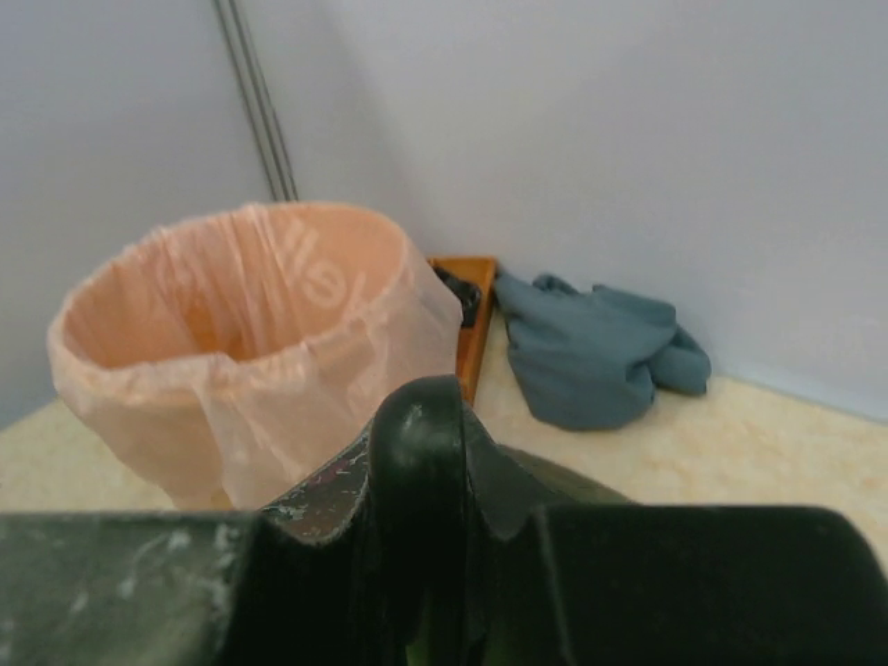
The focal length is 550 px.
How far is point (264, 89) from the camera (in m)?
0.847
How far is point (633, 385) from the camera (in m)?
0.523
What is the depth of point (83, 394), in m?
0.291
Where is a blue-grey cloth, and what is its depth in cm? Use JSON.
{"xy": [590, 354], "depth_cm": 53.0}
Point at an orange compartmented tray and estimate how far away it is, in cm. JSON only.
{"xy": [476, 269], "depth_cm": 75.5}
